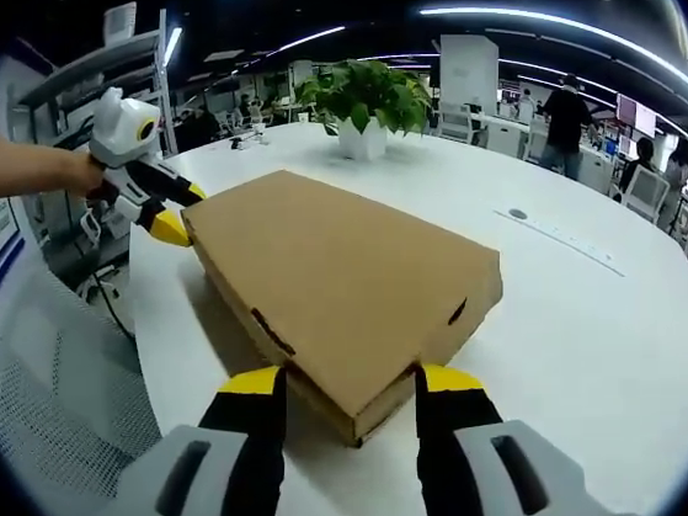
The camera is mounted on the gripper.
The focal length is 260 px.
The potted plant near (366, 99) — depth? Measure in cm. It's about 55.6 cm away.
Can you tell how far the point at (479, 374) is from the camera? Measure in cm. It's 18.1 cm away.
Find the distance between the point at (366, 430) and the camera. Measure in cm. About 9.9 cm from the camera.
I want to know how far the point at (524, 346) is from the camera. Measure in cm. Depth: 19.4 cm.
Work out how far the point at (228, 258) is from the camera's viewpoint. Measure in cm. 17.4 cm from the camera.
How far is the point at (346, 85) from where the picture was taken? Measure in cm. Somewhere near 53.2 cm.
What's the depth to the point at (523, 239)? Measure in cm. That's 34.2 cm.
